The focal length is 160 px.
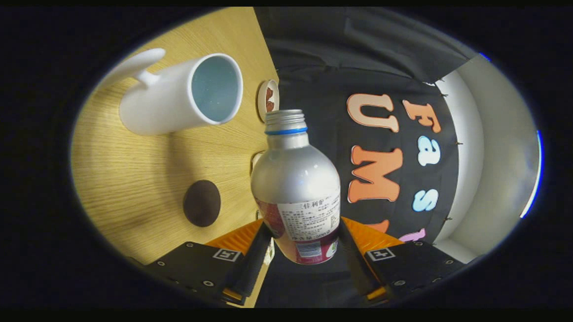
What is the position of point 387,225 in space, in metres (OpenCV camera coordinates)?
(0.534, 0.398, 0.679)

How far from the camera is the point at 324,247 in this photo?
0.117 meters

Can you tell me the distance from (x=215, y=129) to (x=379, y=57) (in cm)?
88.8

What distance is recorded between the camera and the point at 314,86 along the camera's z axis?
0.776 metres

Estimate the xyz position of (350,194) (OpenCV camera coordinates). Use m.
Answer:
(0.310, 0.187, 0.731)

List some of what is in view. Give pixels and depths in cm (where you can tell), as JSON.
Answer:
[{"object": "white cup", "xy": [178, 96]}, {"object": "dark round coaster", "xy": [202, 203], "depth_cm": 25.8}, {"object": "silver bottle", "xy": [296, 177], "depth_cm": 9.5}, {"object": "wooden worktop", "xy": [128, 177]}]

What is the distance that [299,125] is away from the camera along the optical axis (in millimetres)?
101

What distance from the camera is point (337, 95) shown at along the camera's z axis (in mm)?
751

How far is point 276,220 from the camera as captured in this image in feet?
0.350

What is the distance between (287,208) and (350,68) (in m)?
0.918

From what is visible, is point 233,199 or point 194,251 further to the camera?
point 233,199

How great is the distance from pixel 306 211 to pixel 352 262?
0.055 metres

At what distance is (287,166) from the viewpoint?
0.322 ft

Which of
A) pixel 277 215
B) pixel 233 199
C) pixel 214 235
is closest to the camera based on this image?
pixel 277 215

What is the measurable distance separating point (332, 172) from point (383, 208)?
792 mm

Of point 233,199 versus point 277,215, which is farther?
point 233,199

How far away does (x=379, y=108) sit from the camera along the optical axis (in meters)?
0.701

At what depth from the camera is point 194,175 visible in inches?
9.60
